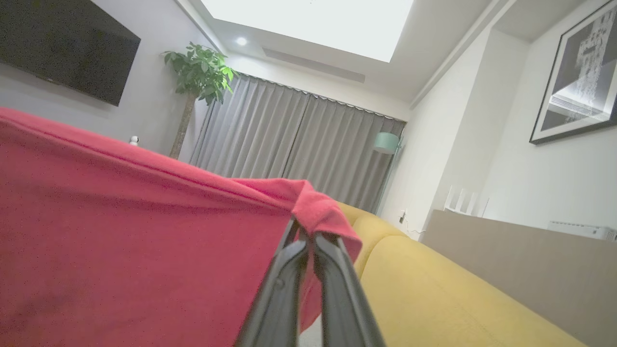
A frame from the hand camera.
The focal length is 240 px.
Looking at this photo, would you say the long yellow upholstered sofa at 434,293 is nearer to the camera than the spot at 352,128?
yes
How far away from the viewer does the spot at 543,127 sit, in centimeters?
112.5 centimeters
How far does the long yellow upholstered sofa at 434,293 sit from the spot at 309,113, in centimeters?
342.0 centimeters
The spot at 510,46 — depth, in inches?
59.2 inches
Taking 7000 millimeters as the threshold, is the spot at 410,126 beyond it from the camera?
no
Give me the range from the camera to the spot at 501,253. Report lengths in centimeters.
80.4 centimeters
